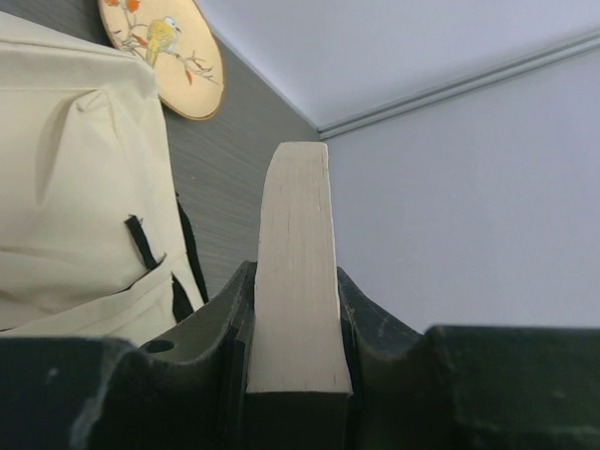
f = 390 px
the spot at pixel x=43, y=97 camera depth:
10.8 inches
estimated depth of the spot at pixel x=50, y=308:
10.1 inches
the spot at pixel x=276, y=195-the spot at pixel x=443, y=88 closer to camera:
the spot at pixel x=276, y=195
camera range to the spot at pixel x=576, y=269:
26.0 inches
